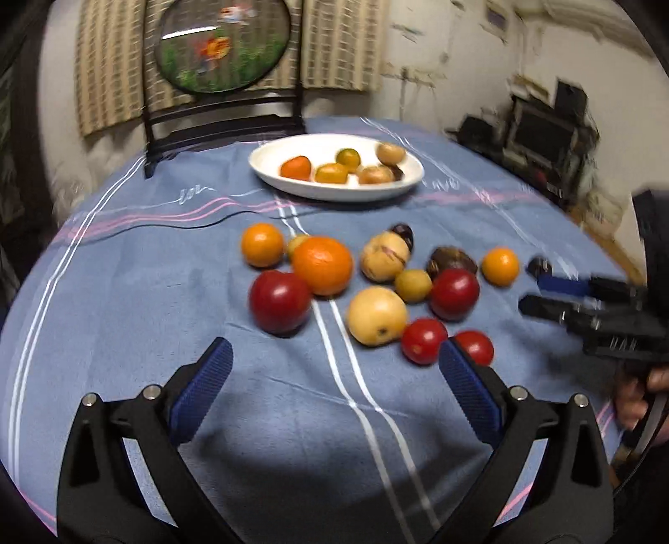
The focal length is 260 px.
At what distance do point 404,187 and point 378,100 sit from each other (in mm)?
1114

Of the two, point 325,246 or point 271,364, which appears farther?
point 325,246

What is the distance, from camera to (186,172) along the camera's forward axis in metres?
0.368

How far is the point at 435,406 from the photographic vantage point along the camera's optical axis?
5.12 inches

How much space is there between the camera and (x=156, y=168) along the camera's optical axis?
403 millimetres

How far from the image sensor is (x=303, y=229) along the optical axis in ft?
0.858

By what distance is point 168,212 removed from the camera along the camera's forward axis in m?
0.273

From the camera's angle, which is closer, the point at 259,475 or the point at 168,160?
the point at 259,475

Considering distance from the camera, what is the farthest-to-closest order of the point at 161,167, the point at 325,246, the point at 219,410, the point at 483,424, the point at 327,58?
1. the point at 327,58
2. the point at 161,167
3. the point at 325,246
4. the point at 219,410
5. the point at 483,424

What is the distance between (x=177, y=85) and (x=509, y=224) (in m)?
0.656

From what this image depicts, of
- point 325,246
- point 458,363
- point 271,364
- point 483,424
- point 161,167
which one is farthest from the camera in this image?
point 161,167

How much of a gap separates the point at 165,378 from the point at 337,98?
128.5cm

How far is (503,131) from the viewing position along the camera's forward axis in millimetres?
1222

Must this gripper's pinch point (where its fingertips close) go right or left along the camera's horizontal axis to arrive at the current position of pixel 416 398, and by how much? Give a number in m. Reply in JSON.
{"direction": "right", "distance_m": 0.050}

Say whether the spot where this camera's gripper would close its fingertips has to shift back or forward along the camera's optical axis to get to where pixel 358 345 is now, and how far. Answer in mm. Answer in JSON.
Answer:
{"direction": "forward", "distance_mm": 34}

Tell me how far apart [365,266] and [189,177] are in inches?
12.90

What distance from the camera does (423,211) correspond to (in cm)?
30.3

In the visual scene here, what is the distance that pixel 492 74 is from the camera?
1.057 meters

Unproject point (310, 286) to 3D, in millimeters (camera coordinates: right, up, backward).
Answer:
(-17, -15, -181)

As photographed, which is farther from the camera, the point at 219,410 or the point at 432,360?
the point at 432,360

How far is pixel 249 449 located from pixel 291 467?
0.023 meters

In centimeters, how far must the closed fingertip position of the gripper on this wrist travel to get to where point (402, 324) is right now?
5.1

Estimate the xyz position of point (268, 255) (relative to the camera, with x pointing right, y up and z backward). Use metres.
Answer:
(-0.053, 0.008, -0.204)

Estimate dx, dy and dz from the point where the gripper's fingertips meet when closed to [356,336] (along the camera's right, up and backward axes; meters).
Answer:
(0.014, -0.010, -0.027)

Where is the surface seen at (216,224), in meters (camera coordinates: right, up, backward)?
(-0.128, 0.044, -0.256)

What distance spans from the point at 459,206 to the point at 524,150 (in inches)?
56.65

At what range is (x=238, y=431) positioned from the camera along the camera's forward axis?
0.355 feet
